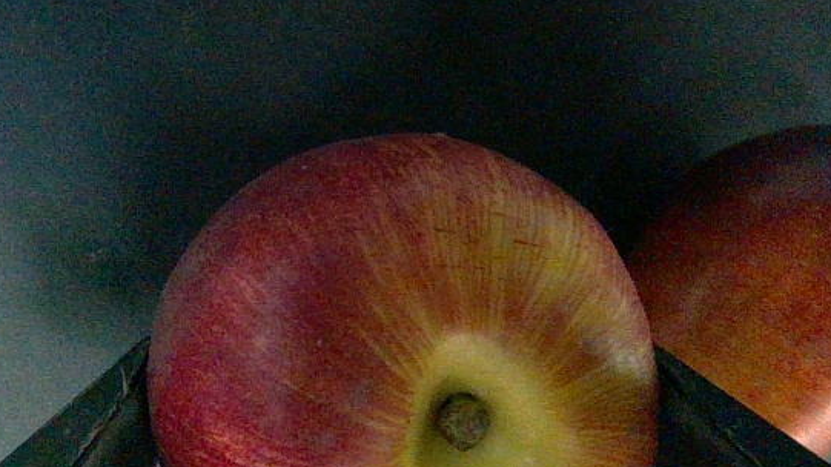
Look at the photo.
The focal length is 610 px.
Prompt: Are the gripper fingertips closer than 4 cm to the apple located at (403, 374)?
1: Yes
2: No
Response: 1

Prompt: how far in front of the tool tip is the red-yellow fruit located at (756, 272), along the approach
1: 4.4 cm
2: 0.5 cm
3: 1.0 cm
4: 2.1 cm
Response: 4

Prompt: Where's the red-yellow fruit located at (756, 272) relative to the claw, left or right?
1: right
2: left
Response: 1

